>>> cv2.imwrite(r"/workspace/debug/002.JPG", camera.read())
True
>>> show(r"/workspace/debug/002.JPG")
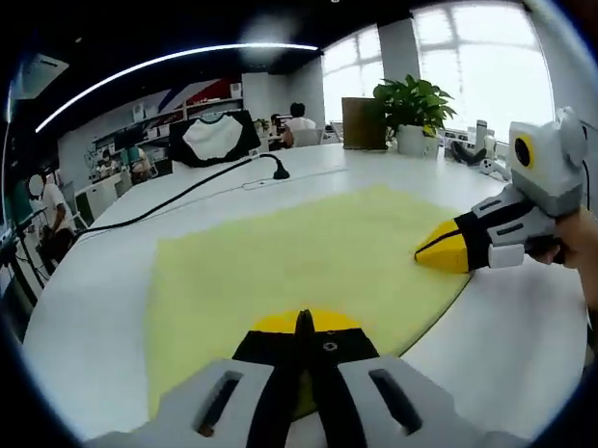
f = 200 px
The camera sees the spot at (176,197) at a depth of 13 inches.
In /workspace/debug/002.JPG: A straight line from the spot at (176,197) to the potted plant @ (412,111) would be 35 inches long.
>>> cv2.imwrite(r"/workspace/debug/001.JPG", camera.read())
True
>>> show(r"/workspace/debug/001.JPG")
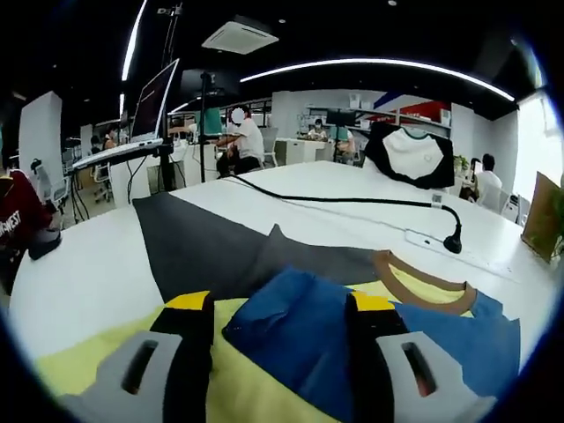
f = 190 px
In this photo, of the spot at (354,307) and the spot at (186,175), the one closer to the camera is the spot at (354,307).
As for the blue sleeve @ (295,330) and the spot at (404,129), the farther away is the spot at (404,129).
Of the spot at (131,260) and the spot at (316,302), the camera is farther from the spot at (131,260).
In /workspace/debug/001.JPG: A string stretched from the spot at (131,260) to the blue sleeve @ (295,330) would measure 7 inches.
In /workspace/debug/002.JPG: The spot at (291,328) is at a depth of 3 inches.
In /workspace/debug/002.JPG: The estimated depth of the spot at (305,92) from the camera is 166 inches.
